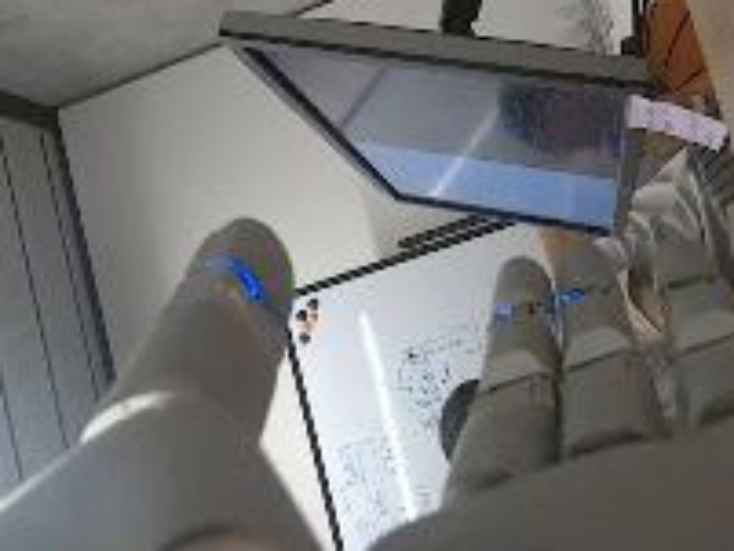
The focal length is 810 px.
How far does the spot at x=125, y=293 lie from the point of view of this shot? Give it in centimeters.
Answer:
247 cm
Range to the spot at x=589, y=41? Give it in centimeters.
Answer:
227 cm
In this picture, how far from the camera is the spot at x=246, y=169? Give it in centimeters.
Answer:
240 cm
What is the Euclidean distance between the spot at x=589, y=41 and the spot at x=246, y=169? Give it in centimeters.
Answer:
106 cm
